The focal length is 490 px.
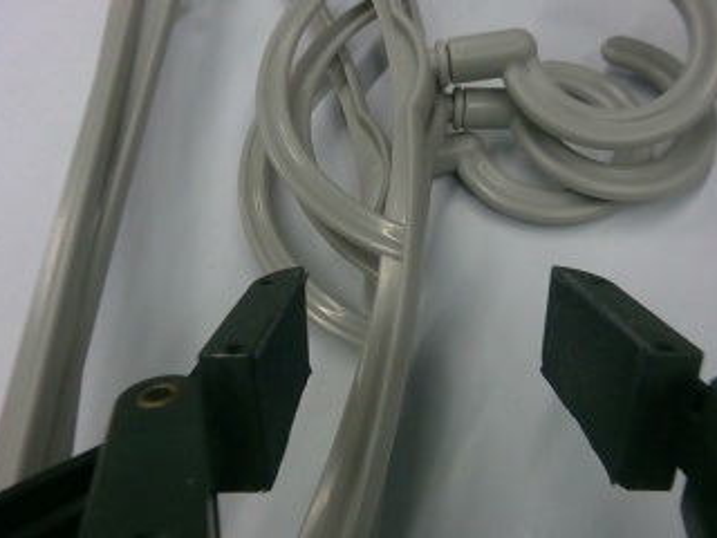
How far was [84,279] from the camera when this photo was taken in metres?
0.156

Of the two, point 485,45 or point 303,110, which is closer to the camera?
point 485,45

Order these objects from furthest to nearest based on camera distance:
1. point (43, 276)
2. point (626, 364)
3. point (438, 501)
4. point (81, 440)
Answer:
point (43, 276) > point (81, 440) > point (438, 501) > point (626, 364)

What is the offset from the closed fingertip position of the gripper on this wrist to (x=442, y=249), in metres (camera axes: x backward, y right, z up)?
(-0.041, 0.010, 0.014)

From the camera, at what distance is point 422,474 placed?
128 mm

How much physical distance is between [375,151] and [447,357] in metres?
0.073

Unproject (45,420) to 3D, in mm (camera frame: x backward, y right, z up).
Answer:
(-132, -82, -40)

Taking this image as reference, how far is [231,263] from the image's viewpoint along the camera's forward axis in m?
0.166

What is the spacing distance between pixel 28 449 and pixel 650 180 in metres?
0.180

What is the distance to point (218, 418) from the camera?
0.235 ft

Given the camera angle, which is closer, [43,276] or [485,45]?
[485,45]

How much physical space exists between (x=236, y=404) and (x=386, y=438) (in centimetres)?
5.9

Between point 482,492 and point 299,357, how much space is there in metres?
0.066

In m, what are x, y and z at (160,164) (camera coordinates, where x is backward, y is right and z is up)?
(-0.191, -0.075, 0.040)

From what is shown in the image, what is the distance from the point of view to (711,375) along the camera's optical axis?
12.3cm

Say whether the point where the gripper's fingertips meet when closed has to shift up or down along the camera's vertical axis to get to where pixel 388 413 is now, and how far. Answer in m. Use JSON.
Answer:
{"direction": "down", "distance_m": 0.028}

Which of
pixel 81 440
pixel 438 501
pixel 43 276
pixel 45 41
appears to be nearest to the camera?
pixel 438 501

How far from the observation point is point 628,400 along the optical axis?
0.070m

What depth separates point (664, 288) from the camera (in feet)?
0.441

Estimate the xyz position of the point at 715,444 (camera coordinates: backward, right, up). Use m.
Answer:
(-0.059, 0.046, -0.023)

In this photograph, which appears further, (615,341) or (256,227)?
(256,227)

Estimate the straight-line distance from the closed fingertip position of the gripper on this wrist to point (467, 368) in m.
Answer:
0.035

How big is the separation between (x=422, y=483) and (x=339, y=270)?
6.8 cm

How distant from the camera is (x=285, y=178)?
5.54 inches

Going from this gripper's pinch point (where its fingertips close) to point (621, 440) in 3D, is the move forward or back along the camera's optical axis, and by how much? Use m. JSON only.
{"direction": "back", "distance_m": 0.041}

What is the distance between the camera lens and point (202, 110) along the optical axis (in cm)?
19.9
